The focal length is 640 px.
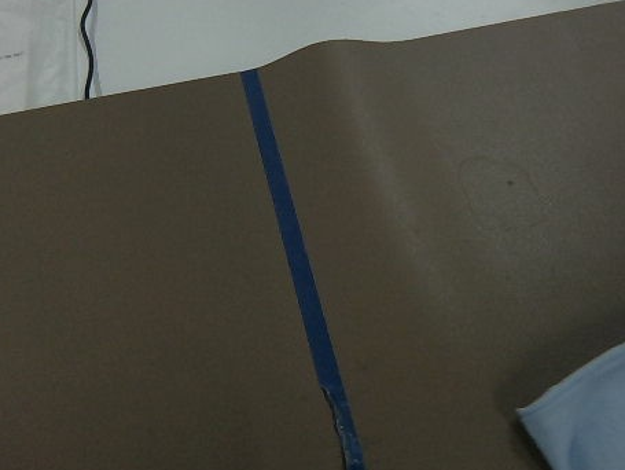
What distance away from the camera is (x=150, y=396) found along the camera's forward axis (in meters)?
0.288

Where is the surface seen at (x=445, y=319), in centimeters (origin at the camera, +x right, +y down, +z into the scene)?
(6.3, 4.0, 30.1)

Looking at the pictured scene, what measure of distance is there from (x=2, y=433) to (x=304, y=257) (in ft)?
0.503

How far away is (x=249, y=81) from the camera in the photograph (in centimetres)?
37.9

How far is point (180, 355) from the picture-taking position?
0.296 meters

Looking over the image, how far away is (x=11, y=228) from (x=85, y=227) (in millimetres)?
38

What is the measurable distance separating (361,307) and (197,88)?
0.168m

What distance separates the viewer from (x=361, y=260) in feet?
1.043

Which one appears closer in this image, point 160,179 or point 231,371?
point 231,371

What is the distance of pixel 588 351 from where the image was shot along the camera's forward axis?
0.954 feet

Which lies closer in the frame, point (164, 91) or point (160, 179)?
point (160, 179)

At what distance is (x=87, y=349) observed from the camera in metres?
0.300

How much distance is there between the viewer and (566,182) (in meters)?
0.338

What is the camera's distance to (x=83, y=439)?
0.280m

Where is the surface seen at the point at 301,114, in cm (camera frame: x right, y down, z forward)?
(-0.6, -6.9, 36.6)

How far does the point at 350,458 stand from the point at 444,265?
10.3cm

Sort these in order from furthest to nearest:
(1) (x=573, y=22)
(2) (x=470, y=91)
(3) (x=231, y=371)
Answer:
(1) (x=573, y=22) > (2) (x=470, y=91) > (3) (x=231, y=371)

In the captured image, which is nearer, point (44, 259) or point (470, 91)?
point (44, 259)

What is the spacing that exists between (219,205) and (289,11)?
0.293 meters

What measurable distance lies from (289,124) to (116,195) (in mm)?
102

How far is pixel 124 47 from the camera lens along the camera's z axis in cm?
54.4

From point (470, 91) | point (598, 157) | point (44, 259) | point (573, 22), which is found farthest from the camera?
point (573, 22)

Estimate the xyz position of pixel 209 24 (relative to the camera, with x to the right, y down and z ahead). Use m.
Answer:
(-0.090, -0.184, 0.558)
